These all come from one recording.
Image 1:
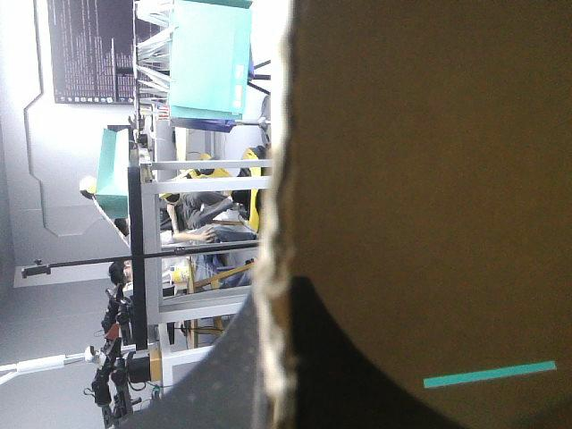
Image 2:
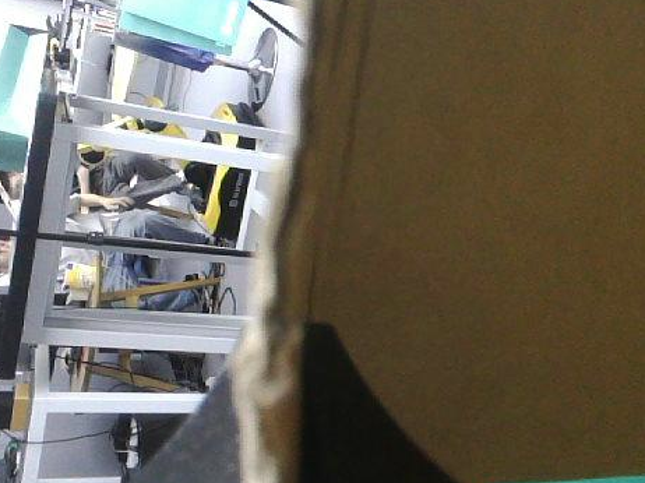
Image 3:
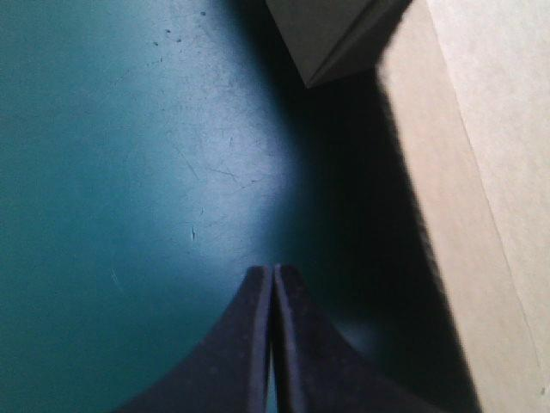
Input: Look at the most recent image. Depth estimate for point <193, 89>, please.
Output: 0.30 m.
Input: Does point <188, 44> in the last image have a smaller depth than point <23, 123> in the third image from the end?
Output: Yes.
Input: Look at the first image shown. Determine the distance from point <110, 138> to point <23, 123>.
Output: 2.45 m.
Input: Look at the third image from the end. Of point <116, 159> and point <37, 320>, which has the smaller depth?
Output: Point <116, 159>.
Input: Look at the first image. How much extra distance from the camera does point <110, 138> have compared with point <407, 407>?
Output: 1.74 m.
